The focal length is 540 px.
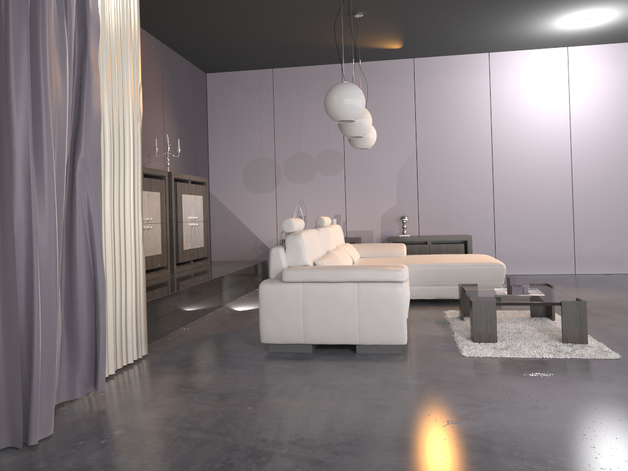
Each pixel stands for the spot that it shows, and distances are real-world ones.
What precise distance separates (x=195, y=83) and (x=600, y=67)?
5.41 metres

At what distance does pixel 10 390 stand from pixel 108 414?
49 cm

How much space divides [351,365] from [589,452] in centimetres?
143

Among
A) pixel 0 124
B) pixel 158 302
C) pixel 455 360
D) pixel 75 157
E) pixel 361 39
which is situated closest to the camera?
pixel 0 124

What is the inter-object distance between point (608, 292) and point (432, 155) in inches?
111

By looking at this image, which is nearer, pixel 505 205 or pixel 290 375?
pixel 290 375

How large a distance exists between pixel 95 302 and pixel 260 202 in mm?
5229

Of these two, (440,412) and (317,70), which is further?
(317,70)

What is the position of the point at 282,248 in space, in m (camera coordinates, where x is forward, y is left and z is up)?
(3.70, 0.22, -0.27)

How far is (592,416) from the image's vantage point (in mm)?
2268

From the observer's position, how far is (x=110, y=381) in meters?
2.95

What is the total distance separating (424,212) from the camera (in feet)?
24.4

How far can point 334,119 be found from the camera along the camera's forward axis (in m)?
4.00

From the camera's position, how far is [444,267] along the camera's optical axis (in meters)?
5.04

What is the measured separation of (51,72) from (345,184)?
5534 millimetres

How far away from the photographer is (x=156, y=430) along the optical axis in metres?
2.25

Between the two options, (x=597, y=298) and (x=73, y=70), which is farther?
(x=597, y=298)

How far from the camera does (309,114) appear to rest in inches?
304

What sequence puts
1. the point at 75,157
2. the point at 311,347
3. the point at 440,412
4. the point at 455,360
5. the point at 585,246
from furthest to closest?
the point at 585,246, the point at 311,347, the point at 455,360, the point at 75,157, the point at 440,412

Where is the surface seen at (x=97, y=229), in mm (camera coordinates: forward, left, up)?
(2658, 1058, -103)

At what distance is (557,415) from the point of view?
2292 mm

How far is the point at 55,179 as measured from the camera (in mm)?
2380

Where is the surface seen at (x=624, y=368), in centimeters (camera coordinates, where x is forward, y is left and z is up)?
(292, -167, -86)
